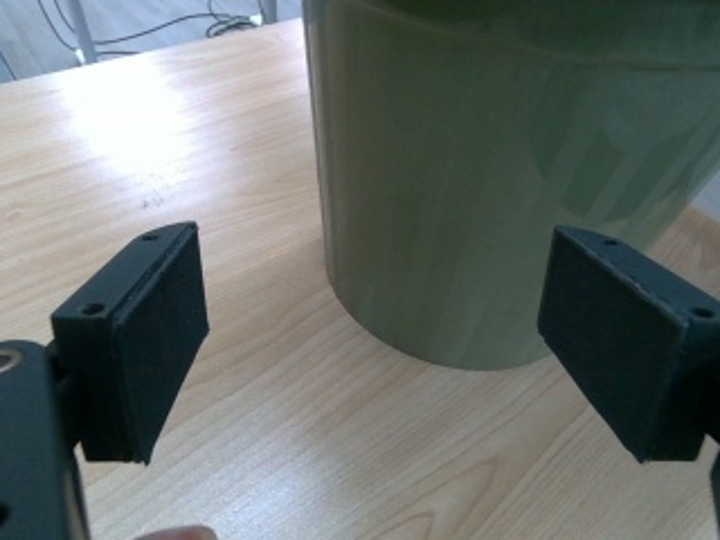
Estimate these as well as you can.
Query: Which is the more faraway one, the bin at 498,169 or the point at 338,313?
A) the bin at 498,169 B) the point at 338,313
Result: B) the point at 338,313
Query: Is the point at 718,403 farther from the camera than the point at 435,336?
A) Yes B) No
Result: B) No
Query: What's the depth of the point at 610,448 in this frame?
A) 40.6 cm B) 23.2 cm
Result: B) 23.2 cm
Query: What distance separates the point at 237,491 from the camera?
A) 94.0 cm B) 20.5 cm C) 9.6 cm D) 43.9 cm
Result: B) 20.5 cm
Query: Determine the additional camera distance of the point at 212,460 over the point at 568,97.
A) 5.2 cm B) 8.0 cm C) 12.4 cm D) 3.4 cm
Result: B) 8.0 cm
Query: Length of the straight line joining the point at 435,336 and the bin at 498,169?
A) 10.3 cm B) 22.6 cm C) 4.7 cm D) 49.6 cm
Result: A) 10.3 cm
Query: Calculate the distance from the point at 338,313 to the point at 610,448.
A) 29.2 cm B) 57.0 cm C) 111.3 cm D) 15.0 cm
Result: D) 15.0 cm
